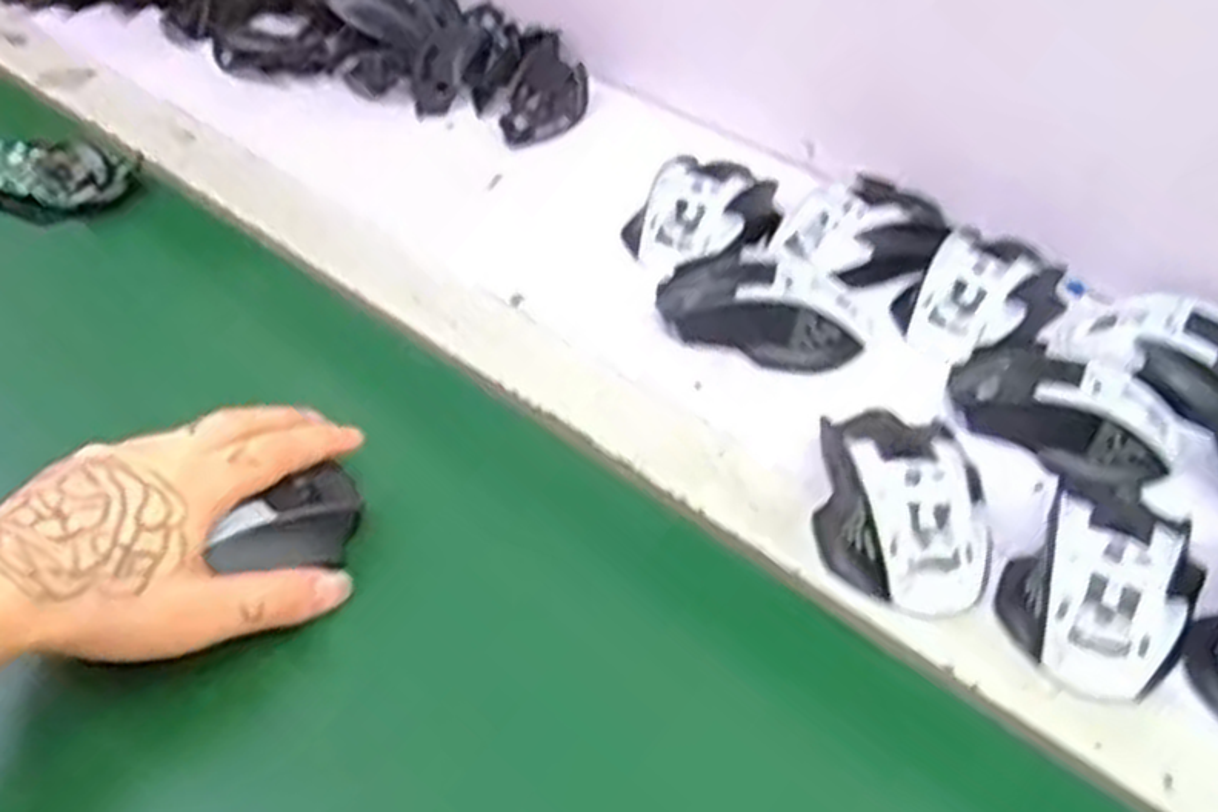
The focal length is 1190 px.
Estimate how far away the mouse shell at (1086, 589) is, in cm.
48.4
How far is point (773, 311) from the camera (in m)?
0.61
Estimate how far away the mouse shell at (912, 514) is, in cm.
52.1
